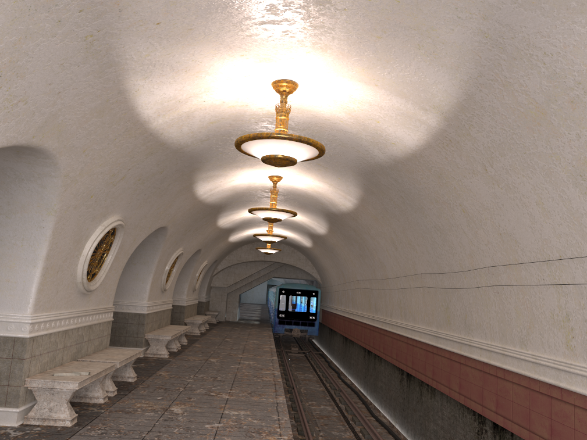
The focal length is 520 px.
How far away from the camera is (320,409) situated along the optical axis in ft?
42.1

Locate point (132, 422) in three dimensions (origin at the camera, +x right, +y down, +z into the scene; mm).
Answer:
(-1948, 2455, 6246)

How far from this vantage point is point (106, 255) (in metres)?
8.08

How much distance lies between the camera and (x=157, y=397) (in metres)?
7.69

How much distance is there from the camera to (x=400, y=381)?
10937mm

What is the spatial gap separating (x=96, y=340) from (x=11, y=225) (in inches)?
125

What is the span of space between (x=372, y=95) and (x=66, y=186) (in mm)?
3482

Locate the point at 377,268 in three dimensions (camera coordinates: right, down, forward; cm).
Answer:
(201, 116, 1227)

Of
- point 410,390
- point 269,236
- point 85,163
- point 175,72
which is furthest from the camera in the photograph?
point 269,236

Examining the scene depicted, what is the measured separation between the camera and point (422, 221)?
7.91 metres

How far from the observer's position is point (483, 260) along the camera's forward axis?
648 cm

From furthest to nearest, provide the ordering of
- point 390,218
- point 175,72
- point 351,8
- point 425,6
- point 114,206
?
point 390,218
point 114,206
point 175,72
point 351,8
point 425,6

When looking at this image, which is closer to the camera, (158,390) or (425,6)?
(425,6)

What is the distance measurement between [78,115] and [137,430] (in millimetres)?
3574

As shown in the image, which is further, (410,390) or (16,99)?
(410,390)

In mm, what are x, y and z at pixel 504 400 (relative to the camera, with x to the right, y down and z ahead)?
(2494, 2129, 6091)

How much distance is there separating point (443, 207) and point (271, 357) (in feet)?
25.6

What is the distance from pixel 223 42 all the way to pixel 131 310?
8.59 metres

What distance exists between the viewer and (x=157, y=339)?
1191 cm

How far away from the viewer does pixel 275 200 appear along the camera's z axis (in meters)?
10.5

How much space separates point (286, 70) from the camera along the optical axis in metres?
5.45

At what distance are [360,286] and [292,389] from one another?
11.4 ft

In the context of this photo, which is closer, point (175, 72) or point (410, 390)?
point (175, 72)
